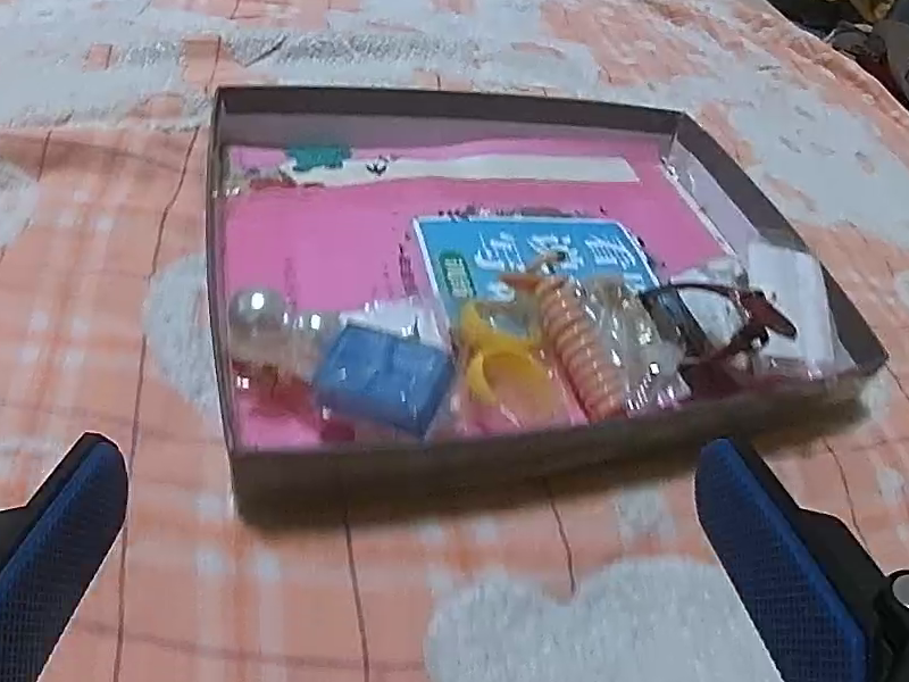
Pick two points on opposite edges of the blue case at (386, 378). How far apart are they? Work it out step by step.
Actual span ~ 4.5 cm
Endpoints: (319, 360), (446, 395)
Apparent span = sqrt((446 - 319)**2 + (395 - 360)**2) = 132 px
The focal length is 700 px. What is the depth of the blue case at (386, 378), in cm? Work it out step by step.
Depth = focal length * actual span / apparent span = 700 * 4.5 / 132 = 23.9 cm
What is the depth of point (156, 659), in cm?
17.8
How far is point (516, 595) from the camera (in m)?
0.22
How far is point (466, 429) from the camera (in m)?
0.25
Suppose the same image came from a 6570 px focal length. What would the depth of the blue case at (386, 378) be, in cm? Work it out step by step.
Depth = focal length * actual span / apparent span = 6570 * 4.5 / 132 = 224.0 cm
